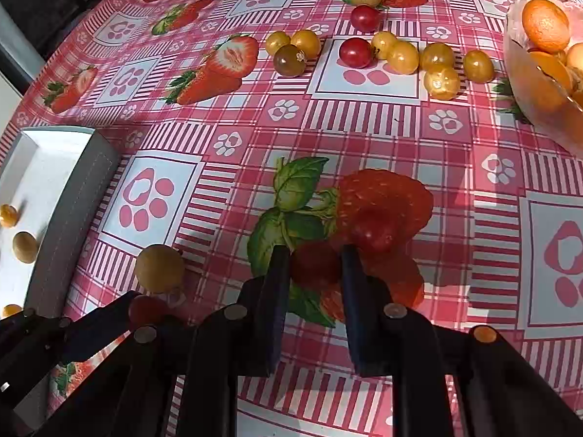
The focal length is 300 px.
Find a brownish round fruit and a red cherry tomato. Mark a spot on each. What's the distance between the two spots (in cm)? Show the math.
Brownish round fruit: pixel (159, 270), depth ≈ 12.5 cm
Red cherry tomato: pixel (356, 53), depth ≈ 17.9 cm
Gap in the image plane ≈ 16.1 cm
Depth gap = 17.9 - 12.5 = 5.4 cm
Straight-line distance = √(gap in the image plane² + depth gap²) = √(16.1² + 5.4²) = 17.0 cm
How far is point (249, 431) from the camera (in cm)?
9.6
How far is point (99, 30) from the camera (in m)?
0.332
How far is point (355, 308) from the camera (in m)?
0.080
